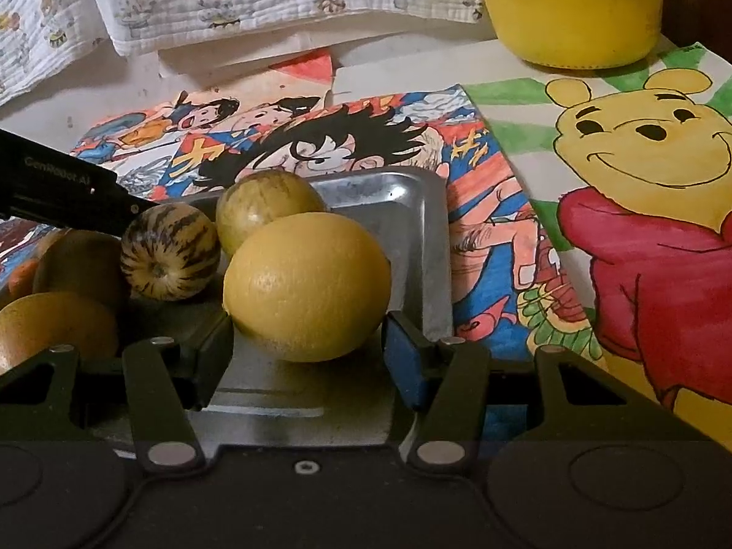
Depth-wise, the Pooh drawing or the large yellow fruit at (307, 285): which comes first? The large yellow fruit.
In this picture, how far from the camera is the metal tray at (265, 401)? 162 mm.
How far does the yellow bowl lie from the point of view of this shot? 285 mm.
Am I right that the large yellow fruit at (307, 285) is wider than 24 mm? Yes.
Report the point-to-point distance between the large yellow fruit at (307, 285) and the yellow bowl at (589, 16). 314 mm.
